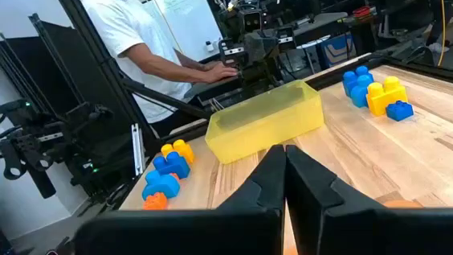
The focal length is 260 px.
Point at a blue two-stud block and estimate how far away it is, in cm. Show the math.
Location: (359, 91)
Edges: (358, 106), (364, 75)
Size in the image = √((364 - 358)² + (106 - 75)²) = 32 px
True size ≈ 6.6 cm
Depth = focal length · true size / size in the image = 260 · 6.6 / 32 = 53.6 cm
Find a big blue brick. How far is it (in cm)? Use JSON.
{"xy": [400, 110], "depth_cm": 45.2}
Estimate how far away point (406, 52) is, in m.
0.691
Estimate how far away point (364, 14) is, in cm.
238.2
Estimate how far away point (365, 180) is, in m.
0.355
